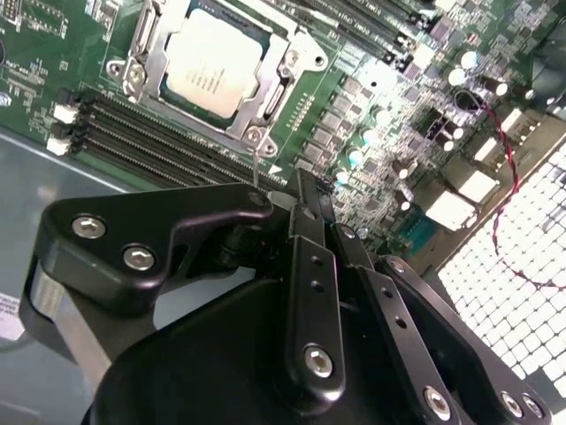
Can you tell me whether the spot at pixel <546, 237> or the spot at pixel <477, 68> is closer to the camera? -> the spot at pixel <546, 237>
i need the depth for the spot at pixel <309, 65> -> 18.2 centimeters
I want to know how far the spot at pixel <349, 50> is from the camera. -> 18.1 centimeters
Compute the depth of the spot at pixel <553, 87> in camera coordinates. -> 17.7 centimeters
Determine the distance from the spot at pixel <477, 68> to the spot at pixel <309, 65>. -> 8.9 centimeters
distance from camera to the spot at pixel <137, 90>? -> 19.0 centimeters
